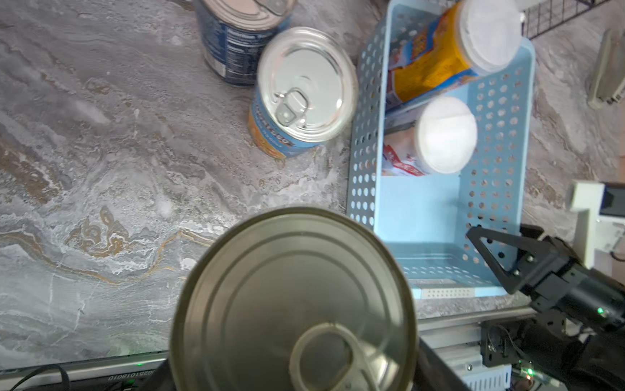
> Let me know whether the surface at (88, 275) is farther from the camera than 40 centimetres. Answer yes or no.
no
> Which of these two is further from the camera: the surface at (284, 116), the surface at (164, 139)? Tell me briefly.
It's the surface at (164, 139).
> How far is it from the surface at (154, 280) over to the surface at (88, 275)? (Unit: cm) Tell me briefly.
Around 6.2 centimetres.
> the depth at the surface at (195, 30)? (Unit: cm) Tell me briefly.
Its depth is about 26.8 centimetres.
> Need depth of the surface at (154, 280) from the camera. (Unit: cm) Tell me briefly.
It's 25.7 centimetres away.
